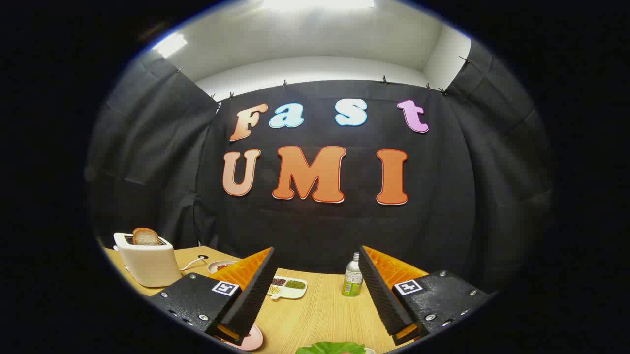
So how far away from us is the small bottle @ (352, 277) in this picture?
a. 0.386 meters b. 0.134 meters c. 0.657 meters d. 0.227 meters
a
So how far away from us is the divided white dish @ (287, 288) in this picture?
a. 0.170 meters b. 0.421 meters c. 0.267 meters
b
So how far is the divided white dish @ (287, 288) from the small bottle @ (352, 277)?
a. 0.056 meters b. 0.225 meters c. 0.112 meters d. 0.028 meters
b
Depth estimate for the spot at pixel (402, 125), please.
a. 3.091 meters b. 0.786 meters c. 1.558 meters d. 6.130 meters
b
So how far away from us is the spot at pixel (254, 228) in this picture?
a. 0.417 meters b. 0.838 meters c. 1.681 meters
b
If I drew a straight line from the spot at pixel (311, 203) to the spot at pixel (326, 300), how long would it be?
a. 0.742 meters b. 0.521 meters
b
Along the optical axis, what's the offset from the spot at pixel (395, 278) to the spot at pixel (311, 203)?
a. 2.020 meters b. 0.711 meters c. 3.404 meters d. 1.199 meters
b
